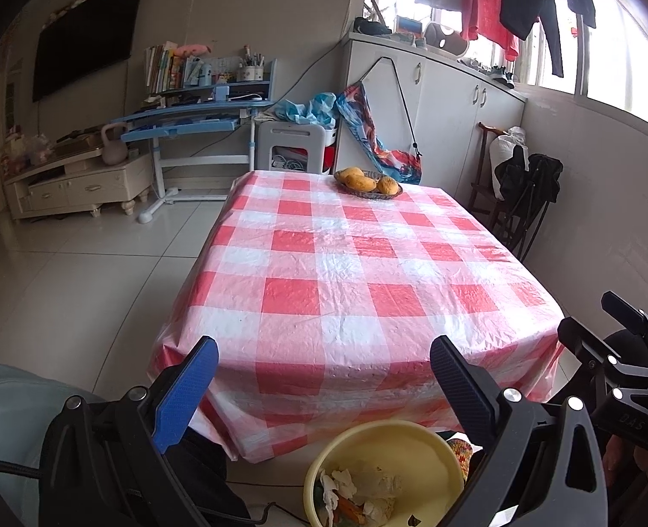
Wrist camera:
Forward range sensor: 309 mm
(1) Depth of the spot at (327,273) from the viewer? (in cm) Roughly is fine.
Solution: I'd estimate 30 cm.
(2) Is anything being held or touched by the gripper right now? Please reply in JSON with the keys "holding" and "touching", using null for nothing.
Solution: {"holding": null, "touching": null}
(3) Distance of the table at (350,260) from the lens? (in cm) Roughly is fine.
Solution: Estimated at 33 cm.
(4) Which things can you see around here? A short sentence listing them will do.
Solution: I can see a covered table, a basket of yellowish food, a yellow bin, a blue desk with books, white cabinets, a low wooden cabinet, a wall-mounted screen and hanging clothes.
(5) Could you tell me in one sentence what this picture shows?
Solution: It shows a tiled room with a table under a red and white checked cloth, a yellow bin holding rubbish in front of it, and black gripper parts in the foreground.
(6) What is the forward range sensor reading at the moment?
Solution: 309 mm
